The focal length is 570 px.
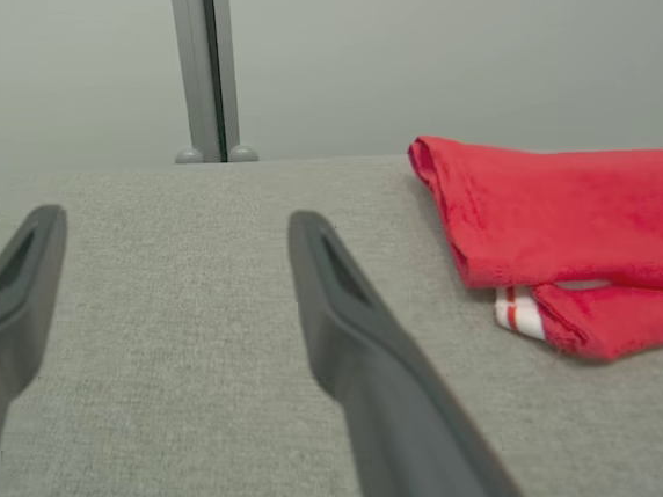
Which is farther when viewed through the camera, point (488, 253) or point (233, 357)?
point (488, 253)

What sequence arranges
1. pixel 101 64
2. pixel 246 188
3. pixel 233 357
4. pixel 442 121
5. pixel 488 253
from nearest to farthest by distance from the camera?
pixel 233 357 → pixel 488 253 → pixel 246 188 → pixel 101 64 → pixel 442 121

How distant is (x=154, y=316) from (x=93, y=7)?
488mm

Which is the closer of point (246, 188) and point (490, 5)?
point (246, 188)

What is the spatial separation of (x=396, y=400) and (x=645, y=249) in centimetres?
26.5

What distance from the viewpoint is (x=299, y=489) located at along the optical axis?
21.0cm

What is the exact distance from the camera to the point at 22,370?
0.247ft

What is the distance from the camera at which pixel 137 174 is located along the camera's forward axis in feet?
1.373

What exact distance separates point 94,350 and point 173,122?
49.1 cm

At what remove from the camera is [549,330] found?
0.267m

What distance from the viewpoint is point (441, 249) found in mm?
330

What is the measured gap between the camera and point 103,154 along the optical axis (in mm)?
703

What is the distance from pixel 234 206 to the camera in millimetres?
366

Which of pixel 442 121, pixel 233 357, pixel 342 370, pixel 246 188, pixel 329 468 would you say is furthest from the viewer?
pixel 442 121

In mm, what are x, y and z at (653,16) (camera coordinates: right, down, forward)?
(327, -242, 654)

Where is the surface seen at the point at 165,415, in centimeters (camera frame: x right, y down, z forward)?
(-6.7, 6.8, 22.7)

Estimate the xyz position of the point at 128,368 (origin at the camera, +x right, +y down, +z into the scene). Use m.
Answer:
(-0.090, 0.055, 0.244)

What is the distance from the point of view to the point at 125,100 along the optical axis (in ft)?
2.177

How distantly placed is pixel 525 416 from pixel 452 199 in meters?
0.122

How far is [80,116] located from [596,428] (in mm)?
643

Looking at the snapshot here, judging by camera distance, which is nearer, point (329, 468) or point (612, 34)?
point (329, 468)

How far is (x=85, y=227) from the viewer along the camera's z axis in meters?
0.338

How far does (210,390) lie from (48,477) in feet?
0.236
